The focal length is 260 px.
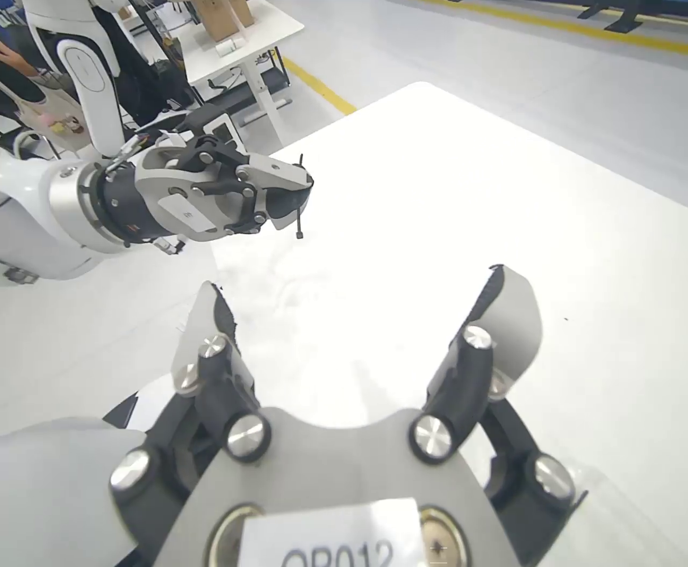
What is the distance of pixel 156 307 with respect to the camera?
126.9 centimetres

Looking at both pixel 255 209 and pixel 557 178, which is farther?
pixel 557 178

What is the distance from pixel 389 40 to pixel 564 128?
1.65m

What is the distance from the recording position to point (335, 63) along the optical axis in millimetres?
2071

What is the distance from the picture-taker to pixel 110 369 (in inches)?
45.56

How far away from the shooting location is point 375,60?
1942 millimetres

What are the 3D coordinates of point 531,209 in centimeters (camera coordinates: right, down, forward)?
(25.8, -8.6, 34.2)

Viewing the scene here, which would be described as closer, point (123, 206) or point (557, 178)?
point (123, 206)

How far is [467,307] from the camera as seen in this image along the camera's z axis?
298mm

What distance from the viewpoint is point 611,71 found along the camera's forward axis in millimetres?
1319

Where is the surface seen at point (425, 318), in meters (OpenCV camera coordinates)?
(0.096, 0.059, 0.301)

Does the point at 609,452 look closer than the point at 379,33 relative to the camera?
Yes

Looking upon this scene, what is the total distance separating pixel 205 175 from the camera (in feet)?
0.60

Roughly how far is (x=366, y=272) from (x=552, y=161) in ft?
1.09

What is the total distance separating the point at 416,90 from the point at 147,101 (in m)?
2.09

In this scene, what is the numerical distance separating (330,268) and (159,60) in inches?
113.11

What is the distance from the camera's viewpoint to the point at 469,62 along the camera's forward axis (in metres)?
1.64
